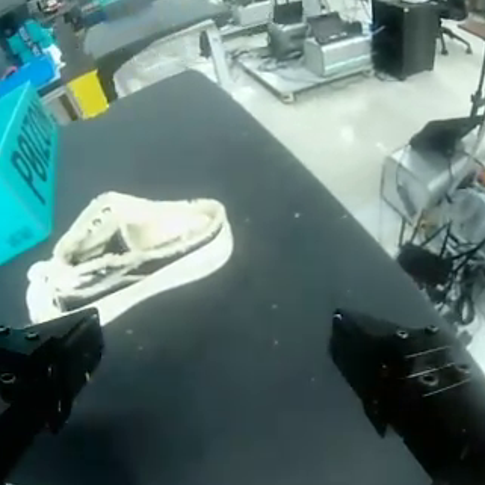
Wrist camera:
To get the shoe more centred, should the arm rotate the camera a bit left?
Yes.

Which side of centre, left or right, is the only one the shoe is present in?
Left.

